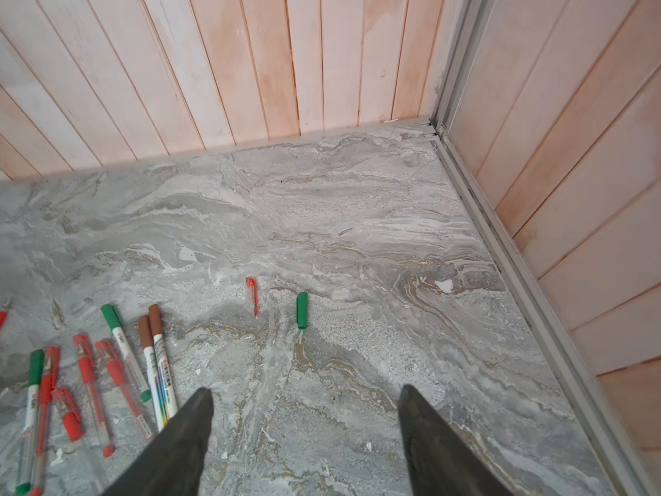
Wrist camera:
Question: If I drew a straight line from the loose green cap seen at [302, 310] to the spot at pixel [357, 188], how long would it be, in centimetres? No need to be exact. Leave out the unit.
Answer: 22

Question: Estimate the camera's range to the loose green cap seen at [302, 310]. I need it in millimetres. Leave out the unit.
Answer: 337

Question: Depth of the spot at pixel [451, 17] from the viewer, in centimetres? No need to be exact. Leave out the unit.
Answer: 46

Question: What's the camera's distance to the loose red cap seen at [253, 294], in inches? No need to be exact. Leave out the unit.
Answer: 14

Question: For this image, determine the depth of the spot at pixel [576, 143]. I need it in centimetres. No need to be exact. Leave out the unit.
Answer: 34

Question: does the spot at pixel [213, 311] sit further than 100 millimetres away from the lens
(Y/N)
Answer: Y

